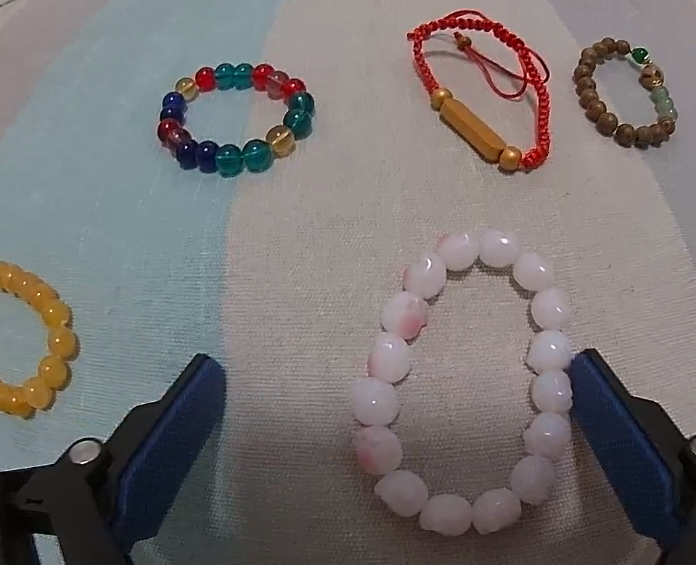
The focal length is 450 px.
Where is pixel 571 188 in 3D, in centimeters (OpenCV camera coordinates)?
(7.4, -3.1, 13.3)

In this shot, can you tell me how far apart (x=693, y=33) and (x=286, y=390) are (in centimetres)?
30.3

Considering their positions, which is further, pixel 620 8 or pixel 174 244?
pixel 620 8

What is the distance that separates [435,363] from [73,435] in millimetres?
110

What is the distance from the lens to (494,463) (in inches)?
3.94

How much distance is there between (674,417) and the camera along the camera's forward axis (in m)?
0.098

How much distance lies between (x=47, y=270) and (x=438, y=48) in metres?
0.181

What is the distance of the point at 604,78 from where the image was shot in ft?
0.519

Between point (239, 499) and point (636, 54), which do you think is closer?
point (239, 499)

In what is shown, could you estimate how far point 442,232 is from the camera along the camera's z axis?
0.425 feet

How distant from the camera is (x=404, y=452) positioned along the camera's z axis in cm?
10.4

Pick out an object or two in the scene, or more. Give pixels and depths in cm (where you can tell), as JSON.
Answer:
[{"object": "pink-white bead bracelet", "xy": [466, 388]}, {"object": "gold bar", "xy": [472, 130], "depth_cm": 14.0}, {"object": "yellow bead bracelet", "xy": [9, 339]}, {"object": "brown wooden bead bracelet", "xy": [625, 92]}, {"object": "multicoloured glass bead bracelet", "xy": [236, 119]}]

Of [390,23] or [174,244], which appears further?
[390,23]

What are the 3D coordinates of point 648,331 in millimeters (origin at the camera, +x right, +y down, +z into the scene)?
(88, 17, 110)

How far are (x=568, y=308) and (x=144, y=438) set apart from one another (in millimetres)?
109

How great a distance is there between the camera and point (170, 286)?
130 mm

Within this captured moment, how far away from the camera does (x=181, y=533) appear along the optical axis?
9.9 centimetres

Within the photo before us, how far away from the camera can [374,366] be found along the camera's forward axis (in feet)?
0.367
